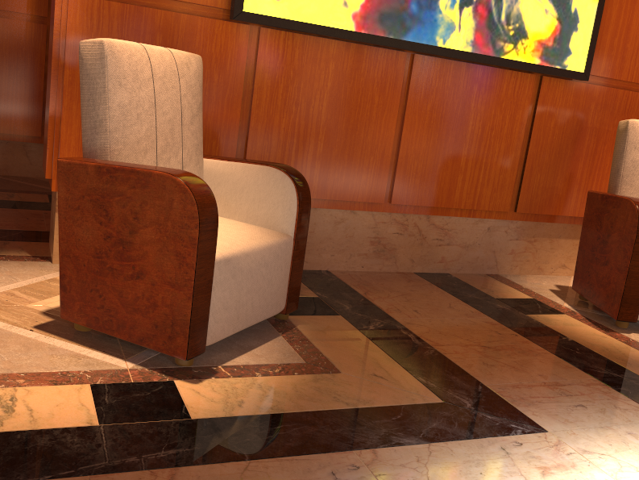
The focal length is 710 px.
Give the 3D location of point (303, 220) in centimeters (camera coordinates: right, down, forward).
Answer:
(-6, -7, 270)

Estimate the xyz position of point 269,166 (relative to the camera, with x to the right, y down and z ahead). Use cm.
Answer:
(-19, -27, 268)

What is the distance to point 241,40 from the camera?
10.3ft

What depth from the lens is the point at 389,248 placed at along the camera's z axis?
375 centimetres

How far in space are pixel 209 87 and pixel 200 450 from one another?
1.83m

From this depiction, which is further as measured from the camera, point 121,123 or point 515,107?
point 515,107

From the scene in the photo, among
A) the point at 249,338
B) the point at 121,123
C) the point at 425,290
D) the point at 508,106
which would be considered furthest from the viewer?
the point at 508,106

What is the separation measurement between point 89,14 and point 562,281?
288 cm

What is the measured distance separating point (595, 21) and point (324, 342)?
2.40 meters

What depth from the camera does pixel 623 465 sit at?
1.98 meters

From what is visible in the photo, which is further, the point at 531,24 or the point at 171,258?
the point at 531,24

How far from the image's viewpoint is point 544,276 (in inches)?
165

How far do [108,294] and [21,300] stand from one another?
1.81 feet

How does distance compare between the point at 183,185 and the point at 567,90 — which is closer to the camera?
the point at 183,185

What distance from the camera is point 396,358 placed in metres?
2.55

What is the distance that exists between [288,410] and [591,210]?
7.45 ft

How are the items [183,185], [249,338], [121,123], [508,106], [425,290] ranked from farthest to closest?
[508,106], [425,290], [249,338], [121,123], [183,185]

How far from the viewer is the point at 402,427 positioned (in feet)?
6.66

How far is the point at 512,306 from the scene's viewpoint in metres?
3.43

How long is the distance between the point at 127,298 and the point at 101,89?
2.23ft

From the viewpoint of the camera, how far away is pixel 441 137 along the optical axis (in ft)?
12.0

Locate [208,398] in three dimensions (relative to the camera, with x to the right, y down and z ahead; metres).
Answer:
(-0.32, 0.45, 2.05)

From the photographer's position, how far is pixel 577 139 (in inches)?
157
